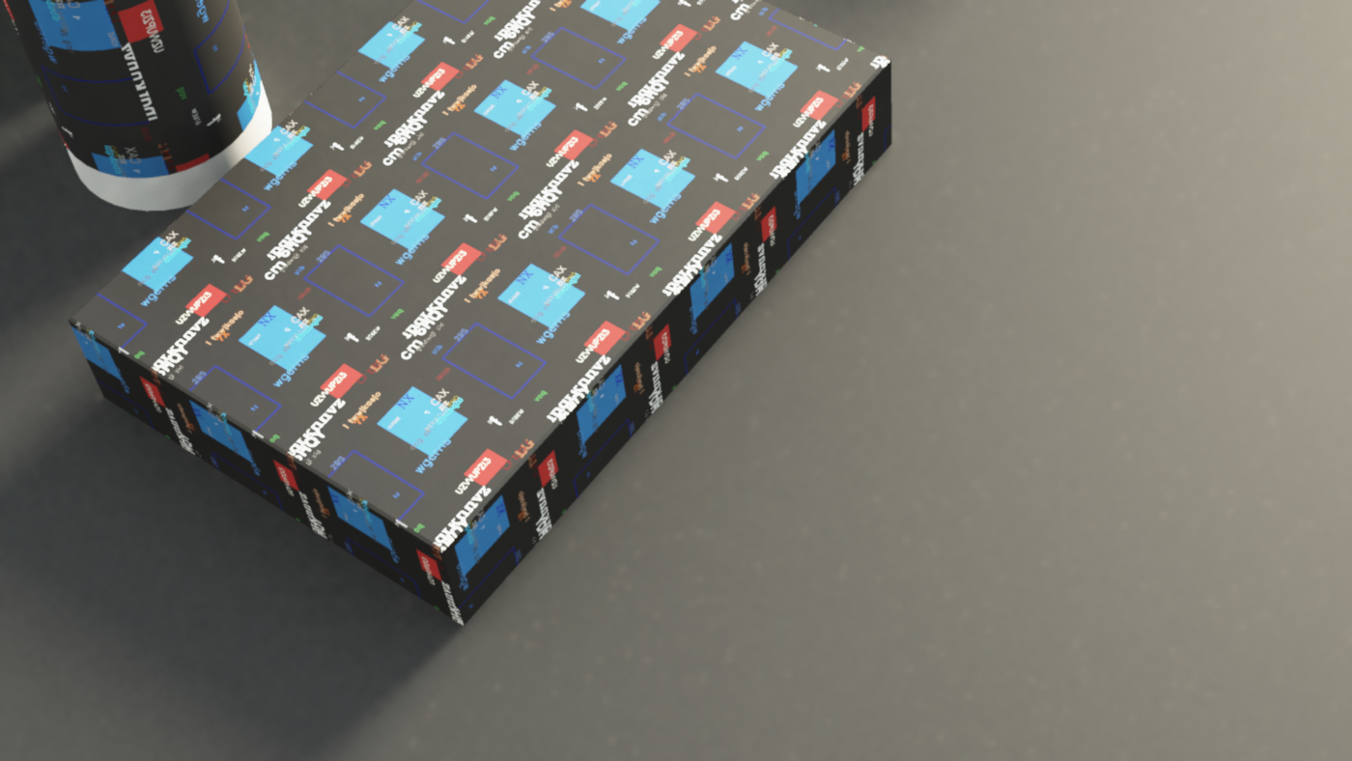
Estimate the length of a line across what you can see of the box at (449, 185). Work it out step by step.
Real size ≈ 14.0 cm
Edges: (328, 78), (675, 386)
Size in pixels = √((675 − 328)² + (386 − 78)²) = 464 px
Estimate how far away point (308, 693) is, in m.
0.608
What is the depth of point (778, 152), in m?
0.658
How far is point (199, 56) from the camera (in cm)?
67.7
